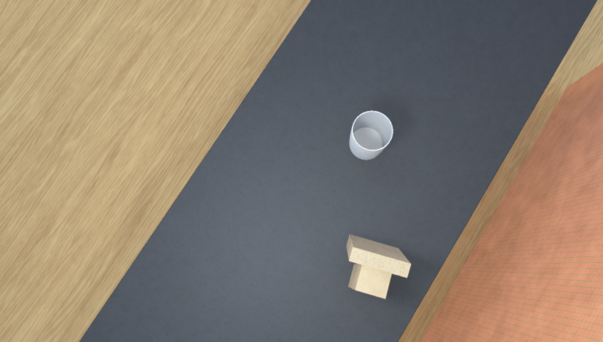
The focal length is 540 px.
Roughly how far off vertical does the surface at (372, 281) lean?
90 deg
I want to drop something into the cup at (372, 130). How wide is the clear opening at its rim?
0.075 m
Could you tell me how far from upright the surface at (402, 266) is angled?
79 deg
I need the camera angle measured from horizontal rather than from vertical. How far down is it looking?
80 deg
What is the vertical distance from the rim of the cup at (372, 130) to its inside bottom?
0.106 m
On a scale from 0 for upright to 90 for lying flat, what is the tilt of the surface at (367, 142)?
90 deg
